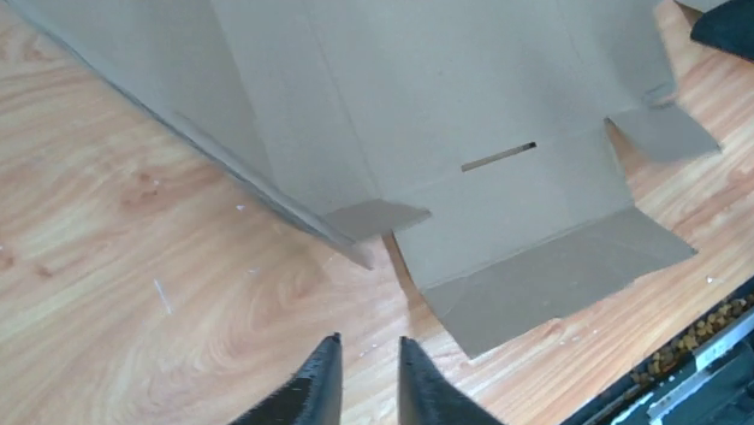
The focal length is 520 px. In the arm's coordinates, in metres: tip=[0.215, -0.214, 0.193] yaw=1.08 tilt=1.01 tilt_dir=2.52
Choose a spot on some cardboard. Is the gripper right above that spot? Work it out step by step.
Cardboard: pixel (402, 112)
Spot straight below the gripper: (309, 343)
Offset right in the image ≈ 0.058 m
Offset up in the image ≈ 0.155 m
Image right, in the arm's axes = (cos(yaw), sin(yaw)) = (cos(1.08), sin(1.08)) = (0.471, 0.882)
Image up, in the arm's axes = (-sin(yaw), cos(yaw)) = (-0.882, 0.471)
Move = offset right · image right + offset up · image up = 0.058 · (0.471, 0.882) + 0.155 · (-0.882, 0.471) = (-0.109, 0.124) m
Target = tip + move = (0.215, -0.214) + (-0.109, 0.124) = (0.106, -0.090) m
Distance to move = √((-0.109)² + 0.124²) = 0.165 m
Lined up (within 0.02 m)? 0.165 ≥ 0.02, so no
